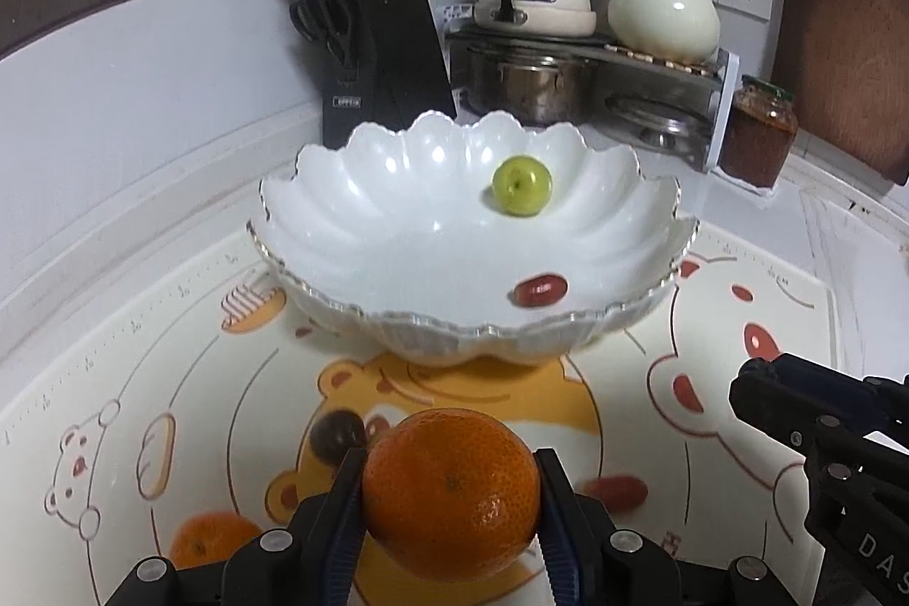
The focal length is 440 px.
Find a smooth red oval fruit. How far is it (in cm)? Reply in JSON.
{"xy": [544, 290], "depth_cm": 25.4}
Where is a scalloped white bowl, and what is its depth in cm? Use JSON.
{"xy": [386, 236], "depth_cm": 32.4}
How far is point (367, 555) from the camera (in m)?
0.170
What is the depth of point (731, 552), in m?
0.159
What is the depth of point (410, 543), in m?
0.089
